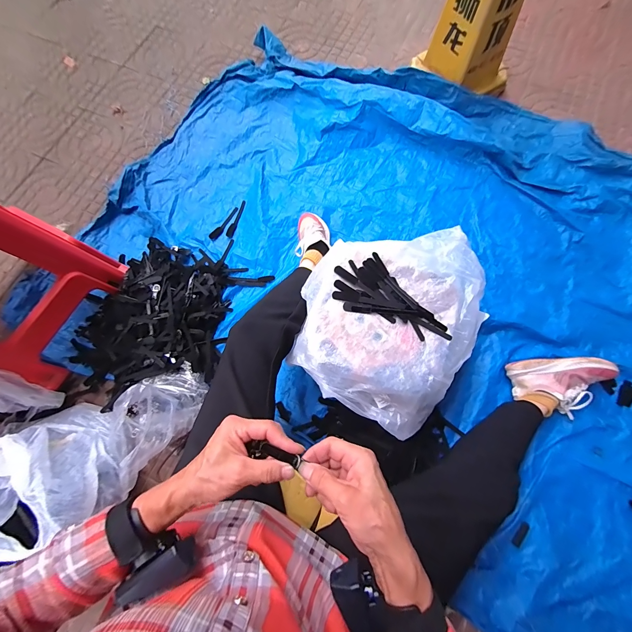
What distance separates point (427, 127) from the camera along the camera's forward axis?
3.258ft

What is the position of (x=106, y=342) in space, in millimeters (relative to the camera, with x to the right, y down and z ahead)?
(-568, 73, 814)

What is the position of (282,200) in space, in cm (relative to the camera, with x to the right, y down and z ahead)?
(-11.3, -38.6, 100.0)

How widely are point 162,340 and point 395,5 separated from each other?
1.725 m

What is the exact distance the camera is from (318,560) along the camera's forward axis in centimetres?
37.6

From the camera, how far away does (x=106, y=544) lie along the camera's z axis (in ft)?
0.893

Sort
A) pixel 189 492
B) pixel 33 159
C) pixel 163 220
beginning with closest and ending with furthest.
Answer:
pixel 189 492, pixel 163 220, pixel 33 159

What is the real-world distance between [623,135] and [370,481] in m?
1.496

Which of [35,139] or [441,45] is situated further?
[35,139]

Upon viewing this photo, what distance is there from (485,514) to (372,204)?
859mm

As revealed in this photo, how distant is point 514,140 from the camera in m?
1.030

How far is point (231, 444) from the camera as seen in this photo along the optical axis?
29.8cm

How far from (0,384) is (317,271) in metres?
0.710

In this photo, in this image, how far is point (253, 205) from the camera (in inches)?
39.00

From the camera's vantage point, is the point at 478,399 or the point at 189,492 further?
the point at 478,399

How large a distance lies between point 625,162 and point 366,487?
1304mm

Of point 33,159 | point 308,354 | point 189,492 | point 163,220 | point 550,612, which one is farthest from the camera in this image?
point 33,159

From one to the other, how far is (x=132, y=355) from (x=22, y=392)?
22.1cm

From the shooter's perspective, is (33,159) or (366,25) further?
(366,25)

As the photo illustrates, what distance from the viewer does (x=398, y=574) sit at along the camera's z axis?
0.252m

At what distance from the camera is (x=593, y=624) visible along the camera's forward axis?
663 mm

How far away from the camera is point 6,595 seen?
250 mm

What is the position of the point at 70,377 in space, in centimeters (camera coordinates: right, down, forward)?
(-69.7, 17.4, 85.1)
